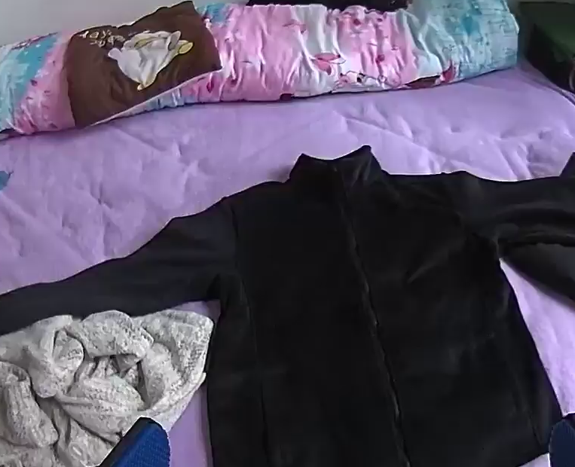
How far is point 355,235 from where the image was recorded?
88.9 cm

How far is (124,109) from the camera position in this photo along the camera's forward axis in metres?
1.215

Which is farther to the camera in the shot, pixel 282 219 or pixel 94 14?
pixel 94 14

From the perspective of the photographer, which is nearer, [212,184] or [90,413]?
[90,413]

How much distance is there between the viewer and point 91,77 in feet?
3.904

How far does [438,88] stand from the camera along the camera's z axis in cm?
127.4

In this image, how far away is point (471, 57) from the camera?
122.6cm

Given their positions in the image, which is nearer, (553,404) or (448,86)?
(553,404)

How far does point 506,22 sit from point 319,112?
0.629 m

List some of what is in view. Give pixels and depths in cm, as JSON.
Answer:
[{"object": "rolled floral quilt", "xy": [227, 55], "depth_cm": 121.1}, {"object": "crumpled white knit garment", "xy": [62, 401], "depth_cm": 60.2}, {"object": "purple bed", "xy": [152, 168], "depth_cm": 112.3}, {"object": "black fleece jacket", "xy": [363, 326], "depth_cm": 74.0}]

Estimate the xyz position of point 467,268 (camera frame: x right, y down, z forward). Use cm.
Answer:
(32.8, 6.0, 80.0)

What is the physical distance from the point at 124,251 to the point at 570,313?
2.900 ft

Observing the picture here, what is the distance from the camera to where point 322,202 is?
3.142 ft

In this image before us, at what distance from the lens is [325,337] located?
0.740 m

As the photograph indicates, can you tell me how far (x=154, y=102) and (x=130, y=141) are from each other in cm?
13.7

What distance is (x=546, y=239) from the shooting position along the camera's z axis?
795 millimetres

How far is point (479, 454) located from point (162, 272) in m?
0.633

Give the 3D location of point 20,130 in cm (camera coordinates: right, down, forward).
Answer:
(-85.0, -34.7, 127.0)
